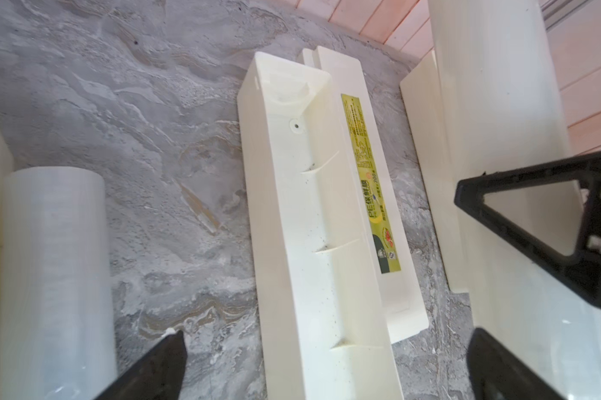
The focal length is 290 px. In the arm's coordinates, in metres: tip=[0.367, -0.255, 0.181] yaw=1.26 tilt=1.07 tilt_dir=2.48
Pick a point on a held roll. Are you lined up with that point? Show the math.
Held roll: pixel (494, 116)
Going straight down, the gripper lands at: (208, 346)
Gap right in the image ≈ 0.108 m
Gap up in the image ≈ 0.117 m
Image right, in the arm's axes = (cos(yaw), sin(yaw)) = (cos(1.26), sin(1.26)) = (0.306, 0.952)
Image up, in the arm's axes = (-sin(yaw), cos(yaw)) = (-0.952, 0.306)
Move = gap right × image right + gap up × image up = 0.108 × (0.306, 0.952) + 0.117 × (-0.952, 0.306) = (-0.078, 0.139) m
Goal = tip + move = (0.367, -0.255) + (-0.078, 0.139) = (0.289, -0.116) m
Distance to move = √((-0.078)² + 0.139²) = 0.159 m
Lined up (within 0.02 m)? 0.159 ≥ 0.02, so no
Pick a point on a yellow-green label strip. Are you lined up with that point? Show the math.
Yellow-green label strip: pixel (368, 183)
Going straight down, the gripper lands at: (208, 346)
Gap right in the image ≈ 0.134 m
Gap up in the image ≈ 0.147 m
Image right, in the arm's axes = (cos(yaw), sin(yaw)) = (cos(1.26), sin(1.26)) = (0.306, 0.952)
Image up, in the arm's axes = (-sin(yaw), cos(yaw)) = (-0.952, 0.306)
Move = gap right × image right + gap up × image up = 0.134 × (0.306, 0.952) + 0.147 × (-0.952, 0.306) = (-0.099, 0.173) m
Goal = tip + move = (0.367, -0.255) + (-0.099, 0.173) = (0.268, -0.082) m
Distance to move = √((-0.099)² + 0.173²) = 0.199 m
Lined up (within 0.02 m)? 0.199 ≥ 0.02, so no
